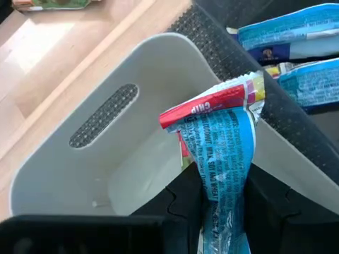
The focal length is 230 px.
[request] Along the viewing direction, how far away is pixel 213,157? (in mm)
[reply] approx. 79 millimeters
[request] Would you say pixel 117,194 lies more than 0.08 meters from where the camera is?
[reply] yes
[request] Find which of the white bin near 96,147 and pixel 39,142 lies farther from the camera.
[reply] pixel 39,142
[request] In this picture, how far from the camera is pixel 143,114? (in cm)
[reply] approx. 17.4 centimeters
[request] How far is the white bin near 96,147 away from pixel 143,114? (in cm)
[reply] approx. 4.2 centimeters
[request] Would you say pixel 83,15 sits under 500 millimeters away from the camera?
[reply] yes
